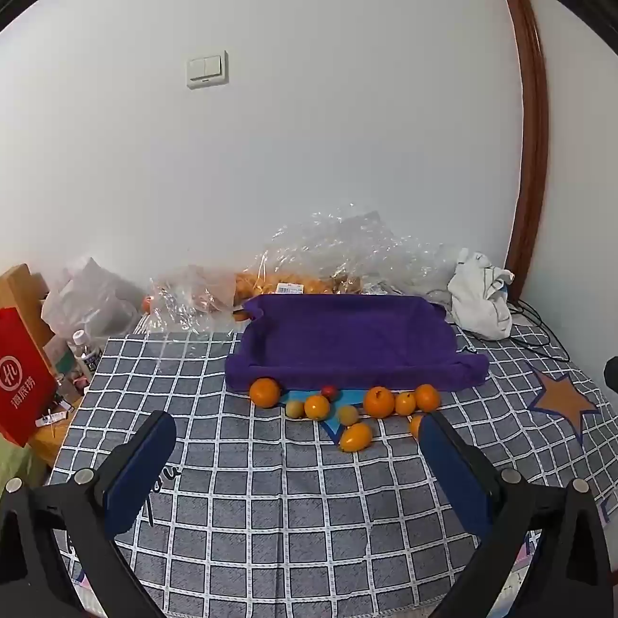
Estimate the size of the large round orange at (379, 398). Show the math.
Real size ~ 4.1 cm
Endpoints: (379, 386), (379, 418)
Size in pixels = 418 - 386 = 32 px
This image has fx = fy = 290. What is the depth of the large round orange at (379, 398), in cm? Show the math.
Depth = focal length * real size / size in pixels = 290 * 4.1 / 32 = 37.2 cm
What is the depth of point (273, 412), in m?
0.38
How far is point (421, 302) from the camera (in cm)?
54.2
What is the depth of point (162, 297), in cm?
51.9
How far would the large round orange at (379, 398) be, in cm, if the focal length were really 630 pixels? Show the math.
Depth = focal length * real size / size in pixels = 630 * 4.1 / 32 = 80.7 cm
